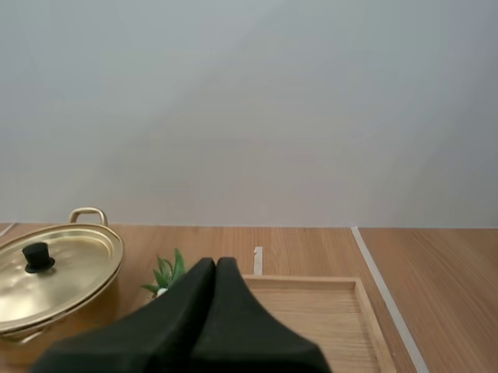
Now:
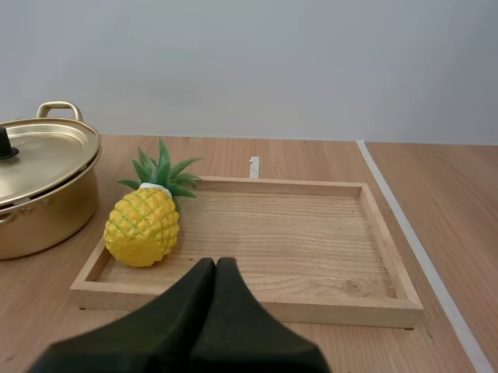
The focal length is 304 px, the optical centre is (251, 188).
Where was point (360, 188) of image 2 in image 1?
[354, 283]
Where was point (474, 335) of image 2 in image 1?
out of view
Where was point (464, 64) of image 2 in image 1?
[438, 162]
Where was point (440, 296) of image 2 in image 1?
out of view
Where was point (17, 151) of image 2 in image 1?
[54, 262]
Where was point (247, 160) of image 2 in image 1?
[252, 251]
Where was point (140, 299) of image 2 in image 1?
out of view
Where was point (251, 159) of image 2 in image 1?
[255, 250]
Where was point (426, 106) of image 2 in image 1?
[411, 196]
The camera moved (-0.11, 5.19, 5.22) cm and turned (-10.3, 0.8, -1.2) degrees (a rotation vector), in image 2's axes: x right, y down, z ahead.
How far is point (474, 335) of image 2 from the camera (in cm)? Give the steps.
Same point in image 1: out of view, so can't triangulate
Depth by eye ≈ 22.5 cm
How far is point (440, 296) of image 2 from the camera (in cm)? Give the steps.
Same point in image 1: out of view, so can't triangulate
Depth by eye ≈ 25.1 cm
